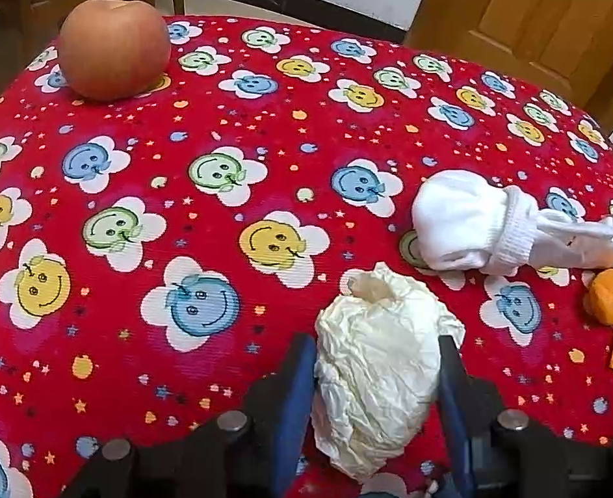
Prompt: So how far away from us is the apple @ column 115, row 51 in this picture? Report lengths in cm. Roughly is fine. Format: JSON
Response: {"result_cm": 19}

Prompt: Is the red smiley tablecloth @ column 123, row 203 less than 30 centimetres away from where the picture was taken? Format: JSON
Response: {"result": true}

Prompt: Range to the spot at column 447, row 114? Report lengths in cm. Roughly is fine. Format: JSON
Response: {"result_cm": 27}

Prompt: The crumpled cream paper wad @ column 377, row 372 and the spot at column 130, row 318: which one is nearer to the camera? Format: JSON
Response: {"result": "crumpled cream paper wad @ column 377, row 372"}

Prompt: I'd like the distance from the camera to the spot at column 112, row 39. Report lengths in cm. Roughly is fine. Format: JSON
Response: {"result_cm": 19}

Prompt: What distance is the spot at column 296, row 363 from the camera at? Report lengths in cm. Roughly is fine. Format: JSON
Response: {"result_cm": 10}

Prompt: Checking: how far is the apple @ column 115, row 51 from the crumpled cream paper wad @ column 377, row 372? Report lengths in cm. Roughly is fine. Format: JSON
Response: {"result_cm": 22}

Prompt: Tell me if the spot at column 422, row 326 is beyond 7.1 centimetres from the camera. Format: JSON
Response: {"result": true}

